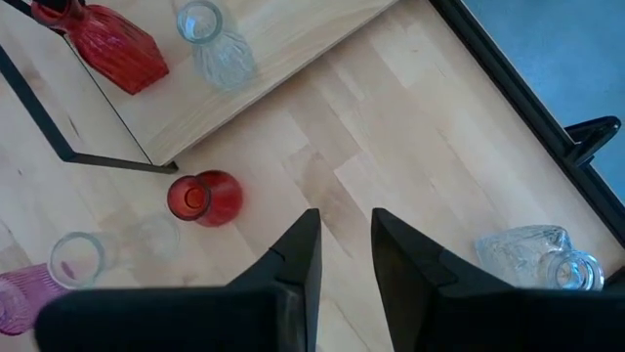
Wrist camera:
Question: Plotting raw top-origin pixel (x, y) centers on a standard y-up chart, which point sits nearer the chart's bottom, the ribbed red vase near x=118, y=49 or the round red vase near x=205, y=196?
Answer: The ribbed red vase.

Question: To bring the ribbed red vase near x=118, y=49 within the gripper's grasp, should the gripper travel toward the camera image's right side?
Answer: No.

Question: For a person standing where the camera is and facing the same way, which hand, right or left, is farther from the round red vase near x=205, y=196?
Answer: Right.

